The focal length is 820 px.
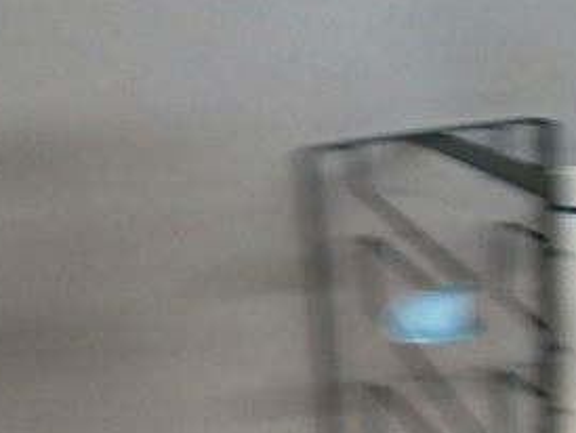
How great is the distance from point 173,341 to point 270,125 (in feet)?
0.434

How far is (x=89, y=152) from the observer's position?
424 mm

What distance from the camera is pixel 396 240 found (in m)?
0.462

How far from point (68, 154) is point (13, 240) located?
0.057 meters

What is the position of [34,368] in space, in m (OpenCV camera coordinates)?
(-0.144, 0.087, 0.446)

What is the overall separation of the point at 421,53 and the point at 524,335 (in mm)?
173

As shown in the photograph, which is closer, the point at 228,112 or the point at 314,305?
the point at 228,112

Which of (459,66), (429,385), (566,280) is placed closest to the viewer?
(566,280)

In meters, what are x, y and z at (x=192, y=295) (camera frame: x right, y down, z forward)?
(-0.054, 0.044, 0.451)

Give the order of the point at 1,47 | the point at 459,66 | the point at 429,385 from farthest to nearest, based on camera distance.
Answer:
1. the point at 429,385
2. the point at 459,66
3. the point at 1,47

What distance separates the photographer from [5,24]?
15.81 inches

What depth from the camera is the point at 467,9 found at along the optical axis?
17.24 inches

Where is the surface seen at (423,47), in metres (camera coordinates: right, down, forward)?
(0.068, -0.087, 0.439)

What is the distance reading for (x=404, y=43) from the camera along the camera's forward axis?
0.437 metres

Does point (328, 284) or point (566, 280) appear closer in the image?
point (566, 280)

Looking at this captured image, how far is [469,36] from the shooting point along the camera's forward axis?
1.448 ft

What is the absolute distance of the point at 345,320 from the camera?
468 mm

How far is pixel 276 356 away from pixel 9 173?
0.181 m

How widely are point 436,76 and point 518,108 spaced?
48 mm

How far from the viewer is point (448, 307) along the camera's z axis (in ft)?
1.037

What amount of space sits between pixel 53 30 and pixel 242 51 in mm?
97

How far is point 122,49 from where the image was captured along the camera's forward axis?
1.359 ft
